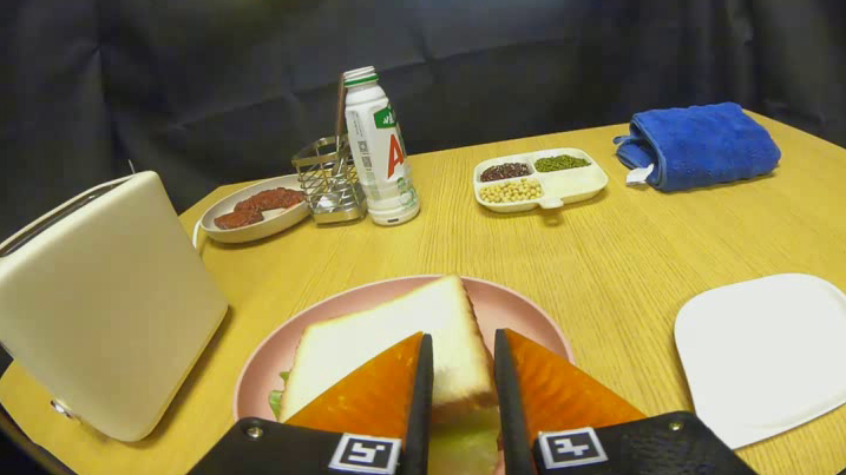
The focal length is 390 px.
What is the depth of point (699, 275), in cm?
26.6
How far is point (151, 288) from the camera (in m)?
0.206
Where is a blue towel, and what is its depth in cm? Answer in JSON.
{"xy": [705, 143], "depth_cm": 39.1}
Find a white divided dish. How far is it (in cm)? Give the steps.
Pixel: (569, 184)
Endpoints: (473, 190), (604, 170)
Span in pixels = sqrt((604 - 473)**2 + (190 - 170)**2) = 133 px
Physical span ~ 16.5 cm
Depth = focal length * physical span / span in pixels = 390 * 16.5 / 133 = 48.4 cm
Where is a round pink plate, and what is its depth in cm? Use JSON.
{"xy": [505, 311], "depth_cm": 26.2}
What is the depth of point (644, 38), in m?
0.704
